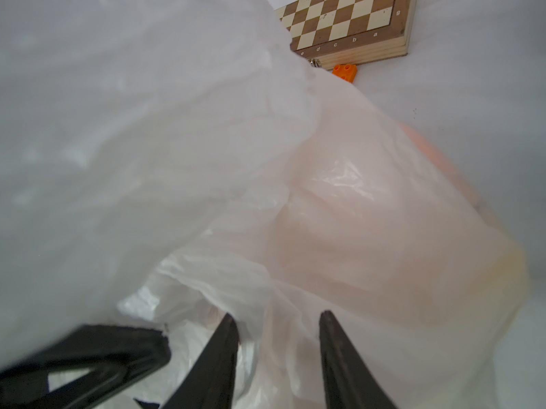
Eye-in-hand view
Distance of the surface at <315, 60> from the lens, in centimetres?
approximately 32.0cm

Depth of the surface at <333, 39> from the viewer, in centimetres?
approximately 30.3cm

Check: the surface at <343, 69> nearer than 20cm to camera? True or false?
false

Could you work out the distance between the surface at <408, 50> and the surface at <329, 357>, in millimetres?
approximately 332mm

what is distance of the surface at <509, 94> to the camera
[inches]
approximately 8.2in

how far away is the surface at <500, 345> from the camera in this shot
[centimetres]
approximately 17.5cm

